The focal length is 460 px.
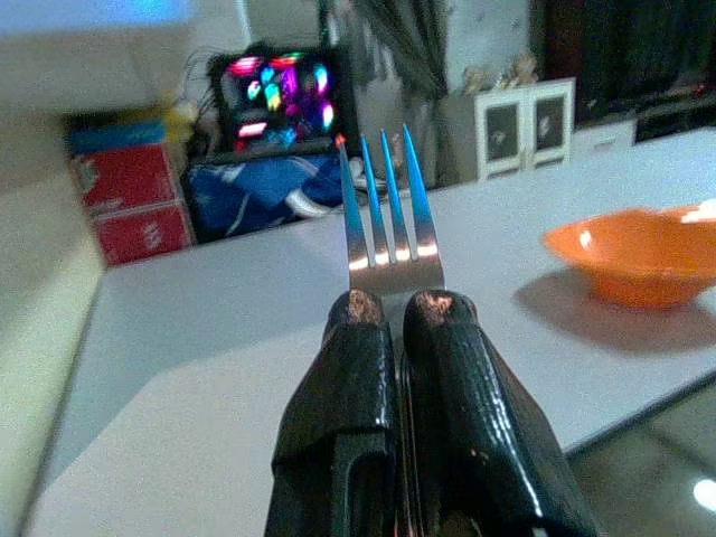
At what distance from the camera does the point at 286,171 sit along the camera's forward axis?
0.976m

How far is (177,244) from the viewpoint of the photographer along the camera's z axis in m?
0.864

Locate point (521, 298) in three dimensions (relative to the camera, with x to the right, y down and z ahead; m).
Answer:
(0.162, 0.028, 0.471)

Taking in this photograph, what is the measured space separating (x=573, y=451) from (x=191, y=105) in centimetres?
95.7

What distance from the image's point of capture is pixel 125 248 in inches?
32.87

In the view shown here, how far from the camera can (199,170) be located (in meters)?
0.940

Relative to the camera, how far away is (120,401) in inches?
16.43

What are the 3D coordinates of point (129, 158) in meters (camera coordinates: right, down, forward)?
(-0.424, -0.202, 0.813)

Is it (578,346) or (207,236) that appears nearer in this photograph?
(578,346)

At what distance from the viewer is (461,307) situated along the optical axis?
84mm

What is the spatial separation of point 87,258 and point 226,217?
0.292 m

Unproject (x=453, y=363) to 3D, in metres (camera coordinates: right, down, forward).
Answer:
(0.013, 0.014, 0.067)

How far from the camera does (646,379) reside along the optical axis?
1.112ft

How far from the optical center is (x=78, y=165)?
0.790 meters

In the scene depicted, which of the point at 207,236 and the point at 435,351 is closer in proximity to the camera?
the point at 435,351

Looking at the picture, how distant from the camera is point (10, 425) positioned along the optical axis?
1.062 ft

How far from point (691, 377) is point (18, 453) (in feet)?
1.608

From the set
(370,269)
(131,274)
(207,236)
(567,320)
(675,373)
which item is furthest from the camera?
(207,236)

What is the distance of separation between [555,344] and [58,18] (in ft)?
1.348

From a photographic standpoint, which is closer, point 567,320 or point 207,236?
point 567,320

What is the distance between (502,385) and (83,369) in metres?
0.532

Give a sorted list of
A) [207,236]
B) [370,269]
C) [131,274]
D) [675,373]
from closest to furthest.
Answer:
[370,269] → [675,373] → [131,274] → [207,236]

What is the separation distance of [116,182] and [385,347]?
880mm
